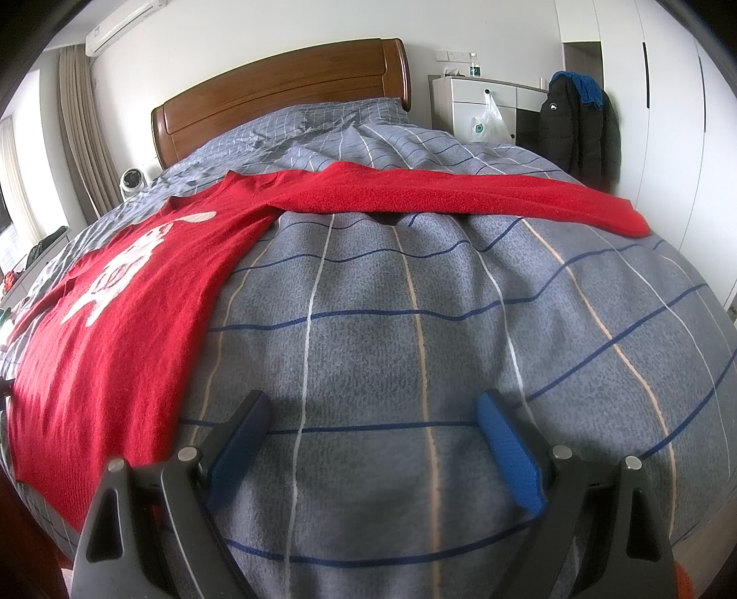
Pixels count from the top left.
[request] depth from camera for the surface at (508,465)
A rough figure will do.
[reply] 7 centimeters
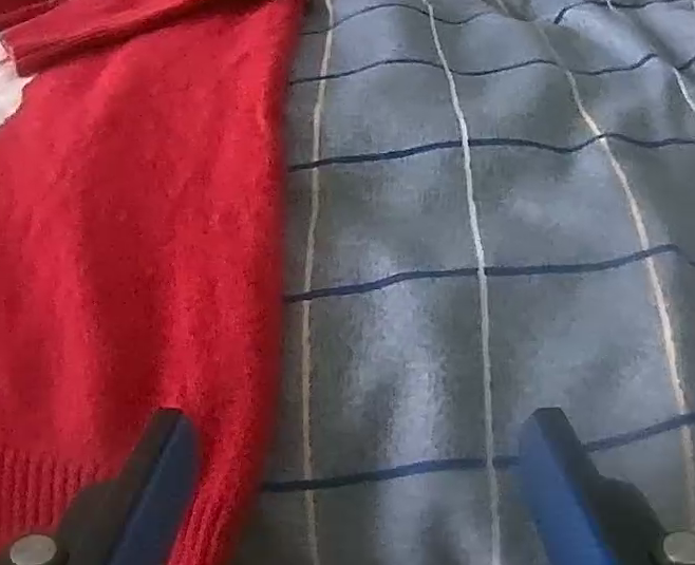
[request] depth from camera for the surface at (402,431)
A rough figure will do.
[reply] 15 centimeters
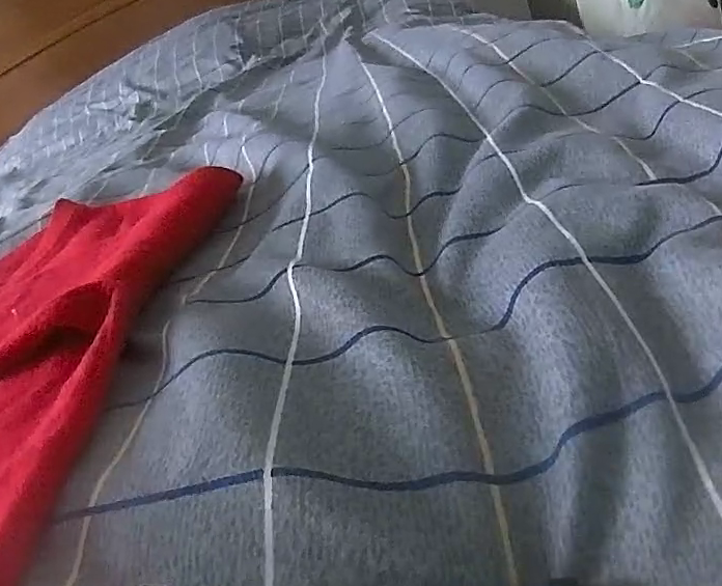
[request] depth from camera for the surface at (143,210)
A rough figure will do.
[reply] 36 centimeters
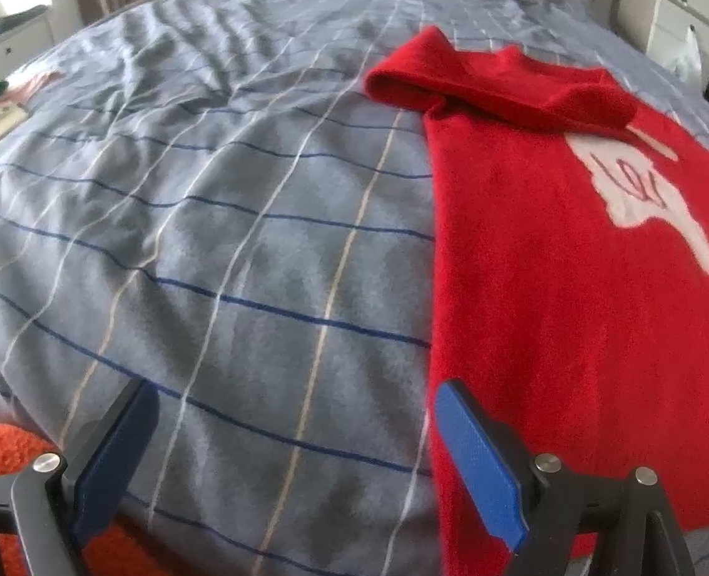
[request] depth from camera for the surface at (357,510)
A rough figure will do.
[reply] 12 centimeters
